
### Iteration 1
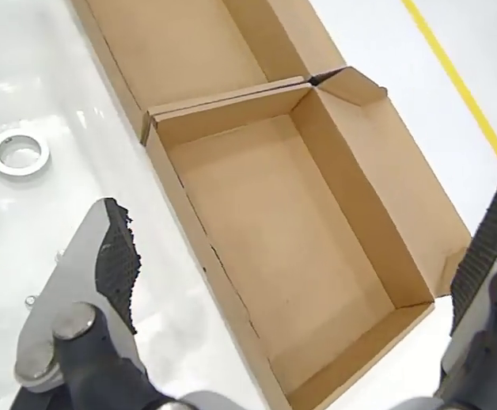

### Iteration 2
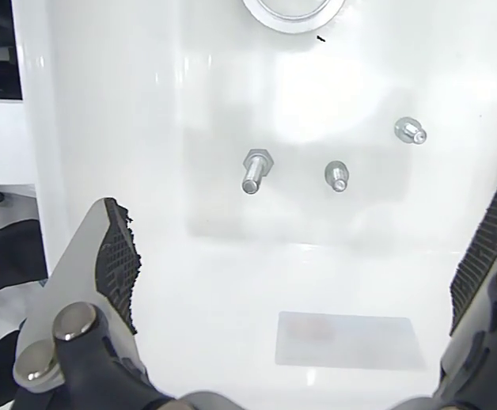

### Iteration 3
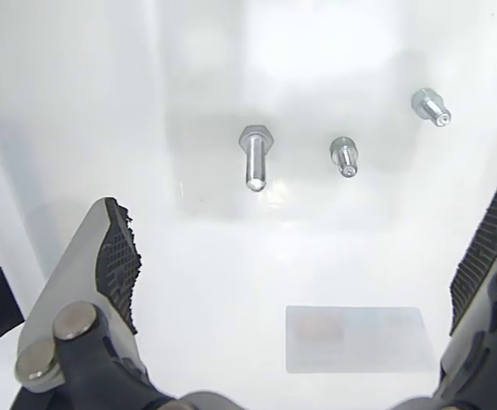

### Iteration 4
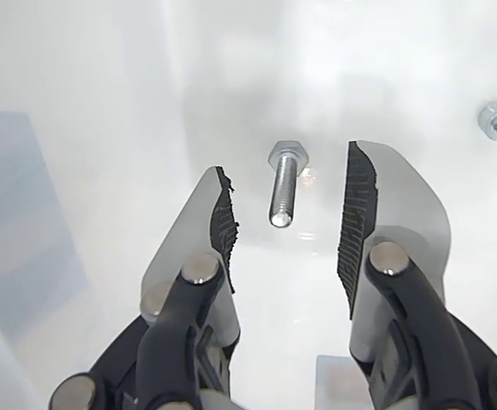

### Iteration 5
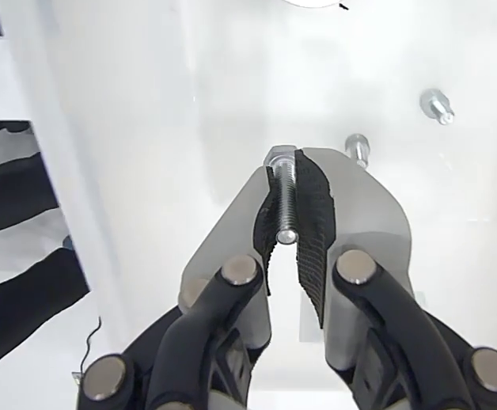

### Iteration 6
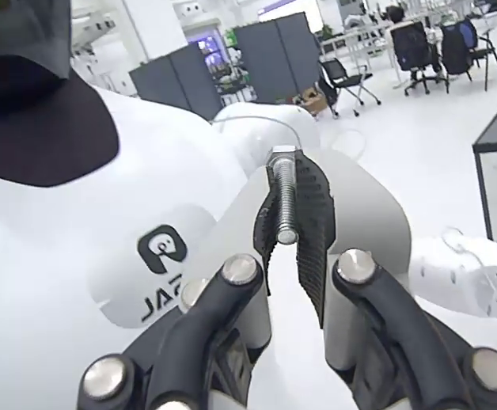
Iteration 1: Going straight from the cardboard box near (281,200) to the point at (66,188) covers 229 millimeters.
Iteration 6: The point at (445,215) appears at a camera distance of 2119 millimeters.
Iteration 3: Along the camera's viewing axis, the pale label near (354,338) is 159 millimeters out.
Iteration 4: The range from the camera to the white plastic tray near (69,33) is 134 millimeters.
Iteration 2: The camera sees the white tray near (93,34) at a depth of 188 millimeters.
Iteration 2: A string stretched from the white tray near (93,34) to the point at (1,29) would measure 488 millimeters.
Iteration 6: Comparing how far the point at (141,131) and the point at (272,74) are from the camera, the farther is the point at (272,74).
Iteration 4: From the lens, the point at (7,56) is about 144 millimeters away.
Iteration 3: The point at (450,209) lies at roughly 193 millimeters from the camera.
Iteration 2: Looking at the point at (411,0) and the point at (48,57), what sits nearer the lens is the point at (48,57).
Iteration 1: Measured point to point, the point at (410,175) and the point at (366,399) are 356 millimeters apart.
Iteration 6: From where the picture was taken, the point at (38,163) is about 303 millimeters away.
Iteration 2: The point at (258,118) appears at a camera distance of 193 millimeters.
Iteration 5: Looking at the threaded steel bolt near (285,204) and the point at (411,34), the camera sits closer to the threaded steel bolt near (285,204).
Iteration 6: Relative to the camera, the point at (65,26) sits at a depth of 320 millimeters.
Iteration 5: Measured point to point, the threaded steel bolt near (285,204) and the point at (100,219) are 54 millimeters apart.
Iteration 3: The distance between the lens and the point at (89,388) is 74 millimeters.
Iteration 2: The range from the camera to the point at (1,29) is 561 millimeters.
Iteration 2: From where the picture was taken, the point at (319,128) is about 190 millimeters away.
